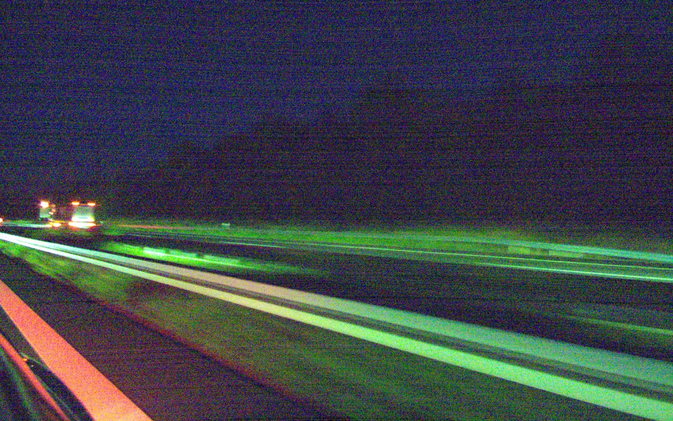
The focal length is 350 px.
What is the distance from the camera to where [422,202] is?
27952 millimetres

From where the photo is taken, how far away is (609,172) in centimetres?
2099

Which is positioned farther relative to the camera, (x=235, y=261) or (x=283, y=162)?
(x=283, y=162)

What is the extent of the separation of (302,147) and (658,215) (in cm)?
3437

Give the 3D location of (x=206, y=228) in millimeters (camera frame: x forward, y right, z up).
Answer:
(46895, -16743, -2495)

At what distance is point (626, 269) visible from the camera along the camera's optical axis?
1159 cm

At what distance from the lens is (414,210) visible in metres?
28.4

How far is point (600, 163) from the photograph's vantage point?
21.7 m

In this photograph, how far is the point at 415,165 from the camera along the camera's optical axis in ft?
93.1

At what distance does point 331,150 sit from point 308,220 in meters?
7.70

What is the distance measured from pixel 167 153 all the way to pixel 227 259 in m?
56.1

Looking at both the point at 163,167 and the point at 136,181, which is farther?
the point at 136,181

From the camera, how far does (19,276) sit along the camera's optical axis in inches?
354

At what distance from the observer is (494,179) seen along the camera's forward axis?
27.6 metres

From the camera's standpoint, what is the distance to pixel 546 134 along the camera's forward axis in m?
25.1

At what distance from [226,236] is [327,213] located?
38.7ft

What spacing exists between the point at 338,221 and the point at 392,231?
6587 millimetres

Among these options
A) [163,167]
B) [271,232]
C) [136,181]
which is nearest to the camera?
[271,232]

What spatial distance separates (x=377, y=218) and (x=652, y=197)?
58.5 ft

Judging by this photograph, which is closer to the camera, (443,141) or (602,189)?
(602,189)

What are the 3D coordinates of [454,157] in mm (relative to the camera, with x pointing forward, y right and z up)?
(26759, 9392, 3874)

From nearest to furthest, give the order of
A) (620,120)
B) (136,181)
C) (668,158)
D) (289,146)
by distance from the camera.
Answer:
(668,158) < (620,120) < (289,146) < (136,181)

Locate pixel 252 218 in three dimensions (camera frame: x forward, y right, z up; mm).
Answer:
(42642, -9659, -1025)
